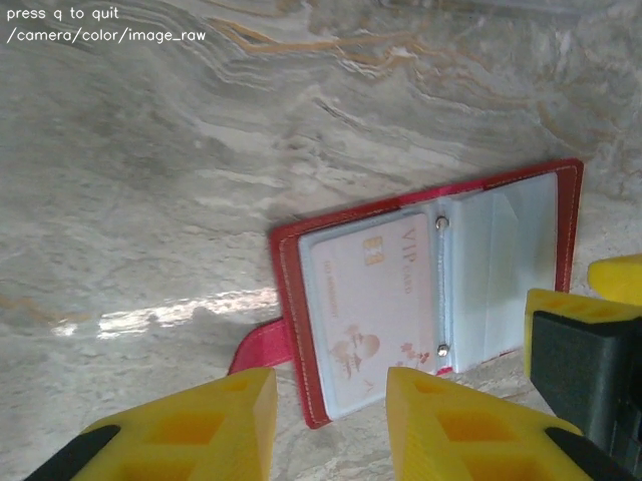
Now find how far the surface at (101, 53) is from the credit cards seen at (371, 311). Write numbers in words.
Fourteen centimetres.
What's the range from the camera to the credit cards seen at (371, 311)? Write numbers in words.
Eighteen centimetres.
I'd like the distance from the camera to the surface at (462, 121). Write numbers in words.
Seventeen centimetres.
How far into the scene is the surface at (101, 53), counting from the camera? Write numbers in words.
Twelve centimetres.
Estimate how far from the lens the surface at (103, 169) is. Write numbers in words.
Thirteen centimetres.
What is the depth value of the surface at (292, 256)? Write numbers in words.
Sixteen centimetres.
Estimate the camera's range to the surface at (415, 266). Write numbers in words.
Eighteen centimetres.
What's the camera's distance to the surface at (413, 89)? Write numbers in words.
Sixteen centimetres.
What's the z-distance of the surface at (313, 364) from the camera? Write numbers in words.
Eighteen centimetres.
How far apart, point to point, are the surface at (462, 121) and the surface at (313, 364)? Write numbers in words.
Thirteen centimetres.
